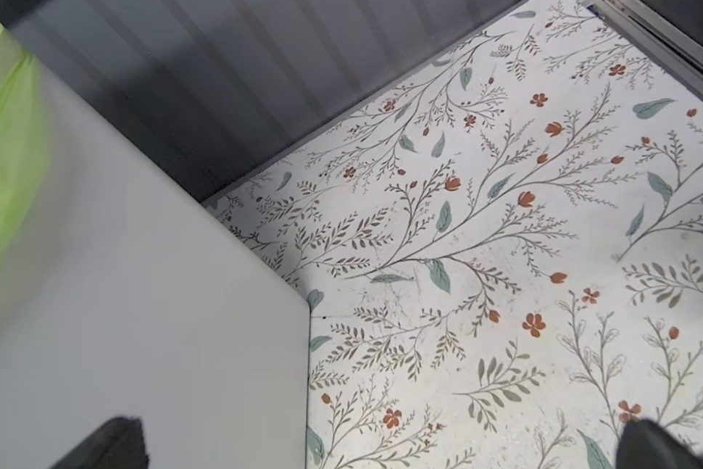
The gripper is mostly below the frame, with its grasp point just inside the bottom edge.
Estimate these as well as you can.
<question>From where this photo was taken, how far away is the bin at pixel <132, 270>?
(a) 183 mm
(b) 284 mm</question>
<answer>b</answer>
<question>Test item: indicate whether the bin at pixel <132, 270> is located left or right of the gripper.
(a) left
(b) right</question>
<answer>a</answer>
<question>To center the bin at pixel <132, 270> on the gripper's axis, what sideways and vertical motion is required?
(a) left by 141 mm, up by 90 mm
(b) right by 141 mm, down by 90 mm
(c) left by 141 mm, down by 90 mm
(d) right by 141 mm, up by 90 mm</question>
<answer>c</answer>
